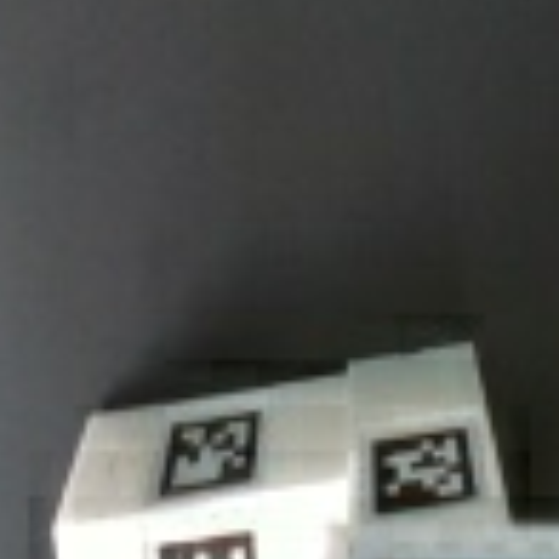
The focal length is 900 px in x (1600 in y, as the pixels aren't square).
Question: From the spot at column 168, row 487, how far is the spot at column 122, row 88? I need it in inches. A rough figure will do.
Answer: 2 inches

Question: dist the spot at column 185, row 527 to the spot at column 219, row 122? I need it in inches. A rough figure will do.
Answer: 2 inches

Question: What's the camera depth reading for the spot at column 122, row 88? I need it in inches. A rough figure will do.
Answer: 8 inches

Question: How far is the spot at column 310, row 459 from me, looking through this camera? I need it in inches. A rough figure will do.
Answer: 8 inches

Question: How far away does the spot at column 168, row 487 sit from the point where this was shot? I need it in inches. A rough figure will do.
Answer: 8 inches

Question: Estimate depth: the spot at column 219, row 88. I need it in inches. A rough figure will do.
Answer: 8 inches

